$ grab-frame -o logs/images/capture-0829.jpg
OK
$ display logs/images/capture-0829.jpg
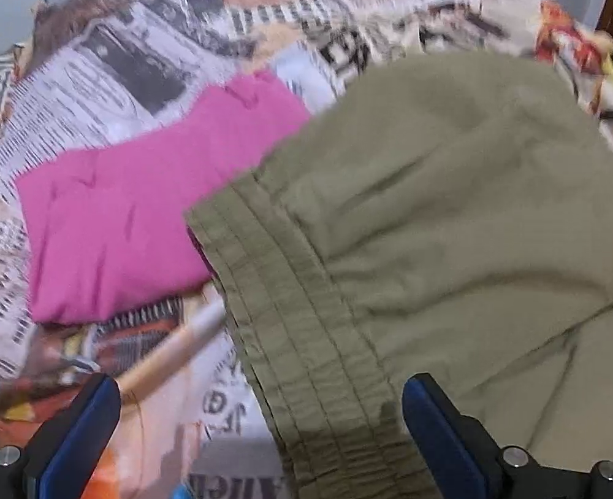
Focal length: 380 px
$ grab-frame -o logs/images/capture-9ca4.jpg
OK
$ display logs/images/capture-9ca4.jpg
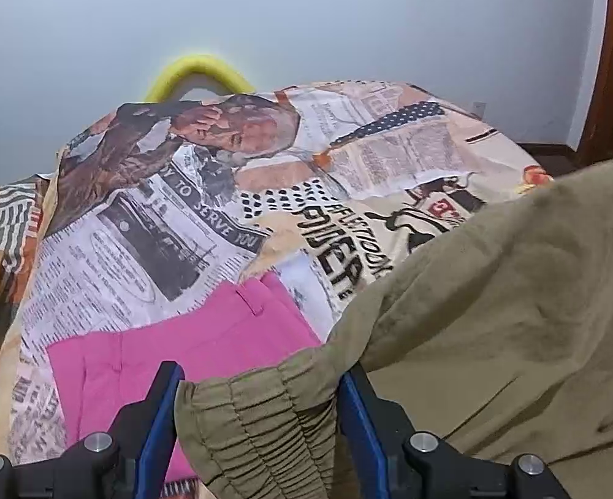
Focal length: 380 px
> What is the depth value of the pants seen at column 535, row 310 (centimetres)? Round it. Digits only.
12
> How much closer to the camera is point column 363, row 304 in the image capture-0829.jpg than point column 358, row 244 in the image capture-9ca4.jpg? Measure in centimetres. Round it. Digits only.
20
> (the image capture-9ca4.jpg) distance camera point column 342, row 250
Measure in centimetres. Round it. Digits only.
38
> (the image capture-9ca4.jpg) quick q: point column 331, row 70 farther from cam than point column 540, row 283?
yes
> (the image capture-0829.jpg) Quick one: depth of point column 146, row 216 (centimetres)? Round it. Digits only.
25
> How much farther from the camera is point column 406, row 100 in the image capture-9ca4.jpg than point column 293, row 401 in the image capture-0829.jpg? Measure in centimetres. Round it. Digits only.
43
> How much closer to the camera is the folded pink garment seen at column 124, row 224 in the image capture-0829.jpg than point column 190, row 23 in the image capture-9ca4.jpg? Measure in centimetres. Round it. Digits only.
83
